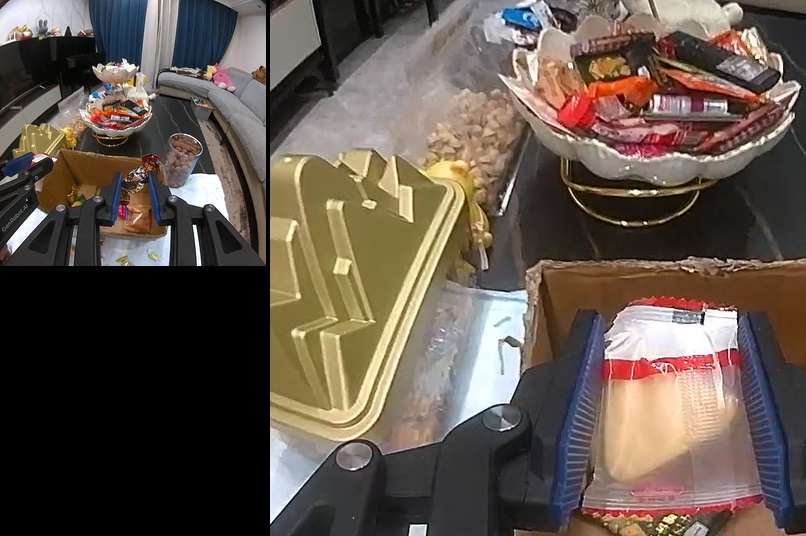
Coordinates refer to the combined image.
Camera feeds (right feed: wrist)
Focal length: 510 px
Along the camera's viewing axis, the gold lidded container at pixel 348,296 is 10.7 in out.
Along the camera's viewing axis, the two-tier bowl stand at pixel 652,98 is 15.9 in out.
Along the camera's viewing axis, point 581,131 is 16.4 in out.
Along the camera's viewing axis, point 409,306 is 11.8 in out.
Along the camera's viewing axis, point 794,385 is 3.3 in out.
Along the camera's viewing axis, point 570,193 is 20.1 in out.
